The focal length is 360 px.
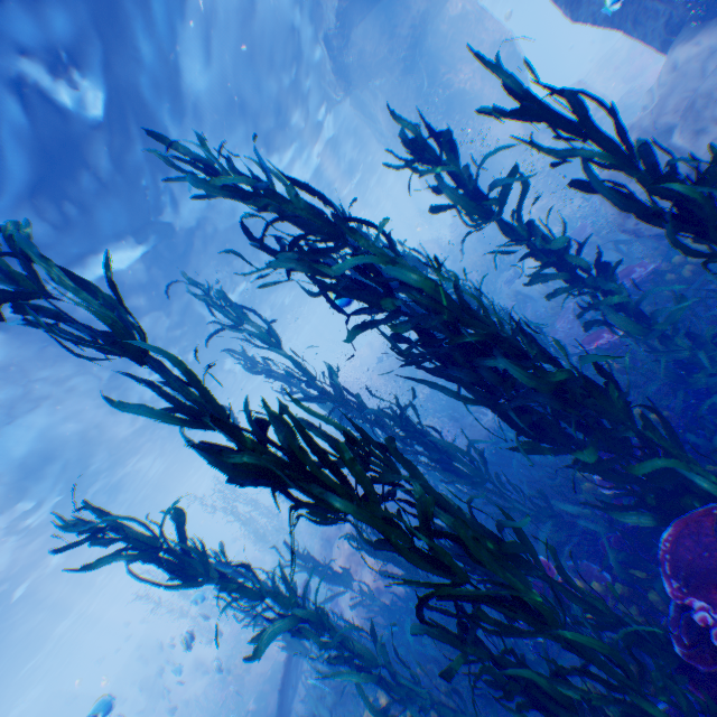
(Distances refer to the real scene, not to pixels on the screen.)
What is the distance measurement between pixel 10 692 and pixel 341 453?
48.1m

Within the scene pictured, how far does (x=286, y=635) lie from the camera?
26.2 ft

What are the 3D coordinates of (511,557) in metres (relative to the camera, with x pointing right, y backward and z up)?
(1.31, -3.06, -1.70)

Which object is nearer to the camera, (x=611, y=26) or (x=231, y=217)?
(x=611, y=26)

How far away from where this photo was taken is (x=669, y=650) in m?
3.28

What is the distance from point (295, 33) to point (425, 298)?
45.9ft

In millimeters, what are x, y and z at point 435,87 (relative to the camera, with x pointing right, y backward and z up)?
(3823, -17859, 13478)

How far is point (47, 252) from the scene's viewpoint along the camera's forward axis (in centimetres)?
881

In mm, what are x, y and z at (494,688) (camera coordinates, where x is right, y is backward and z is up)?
(1208, -3182, -2928)

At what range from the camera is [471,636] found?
2.93m

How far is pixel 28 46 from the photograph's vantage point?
6164 mm

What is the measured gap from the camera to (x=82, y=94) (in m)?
7.39

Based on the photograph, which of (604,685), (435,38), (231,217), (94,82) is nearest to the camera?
(604,685)

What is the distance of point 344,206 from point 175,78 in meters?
25.3

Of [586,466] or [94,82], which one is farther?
[94,82]

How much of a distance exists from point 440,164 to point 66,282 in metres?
4.14

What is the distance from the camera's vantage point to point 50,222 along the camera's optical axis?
8.43 metres

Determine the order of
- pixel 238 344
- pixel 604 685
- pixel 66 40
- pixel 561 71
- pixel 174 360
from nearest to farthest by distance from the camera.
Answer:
pixel 174 360
pixel 604 685
pixel 66 40
pixel 238 344
pixel 561 71

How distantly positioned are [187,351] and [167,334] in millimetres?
3514

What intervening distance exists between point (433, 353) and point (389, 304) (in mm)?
858

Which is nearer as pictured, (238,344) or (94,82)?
(94,82)

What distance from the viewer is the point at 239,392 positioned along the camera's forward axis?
4097cm

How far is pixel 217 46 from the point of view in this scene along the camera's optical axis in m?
9.70
